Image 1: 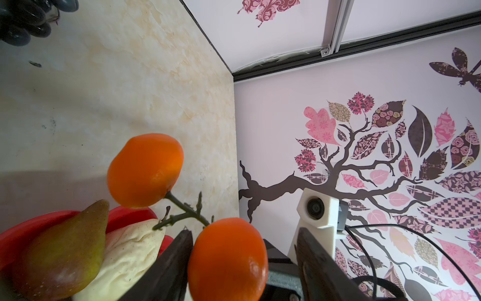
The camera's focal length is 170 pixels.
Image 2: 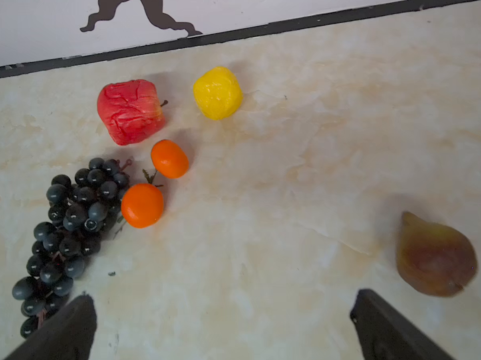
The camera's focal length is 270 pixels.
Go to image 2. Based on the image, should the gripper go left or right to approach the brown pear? right
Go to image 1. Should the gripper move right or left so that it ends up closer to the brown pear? left
